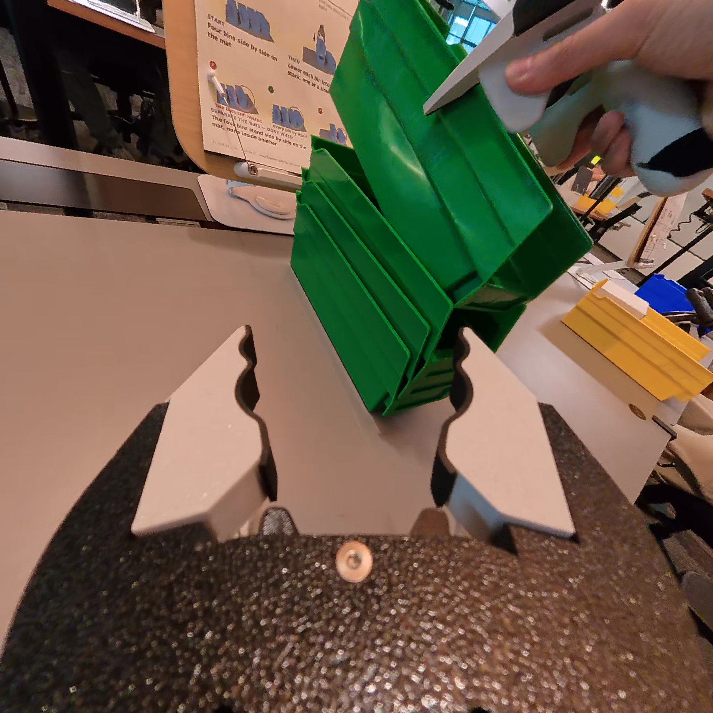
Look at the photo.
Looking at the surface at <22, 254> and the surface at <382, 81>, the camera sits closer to the surface at <382, 81>.
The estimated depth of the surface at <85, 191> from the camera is 0.382 m.
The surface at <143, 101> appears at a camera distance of 1.498 m.
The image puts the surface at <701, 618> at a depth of 0.352 m.
